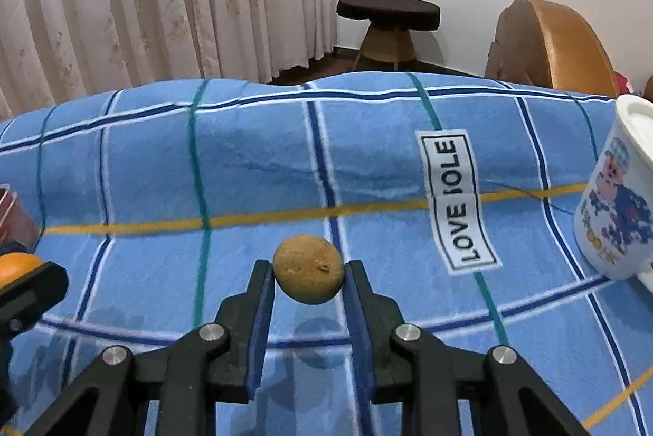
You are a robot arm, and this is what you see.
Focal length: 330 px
The stool at 391,14 needs to end up where the small brown kiwi-like fruit at 306,262 is; how far left/right, up/down and forward/back should it go by the camera's axes? Use inches.
Left 18.0 inches, down 37.0 inches, back 55.2 inches

Is the small brown kiwi-like fruit at 306,262 narrow enough for gripper fingers that max out at 0.4 inches? Reply YES or NO.
NO

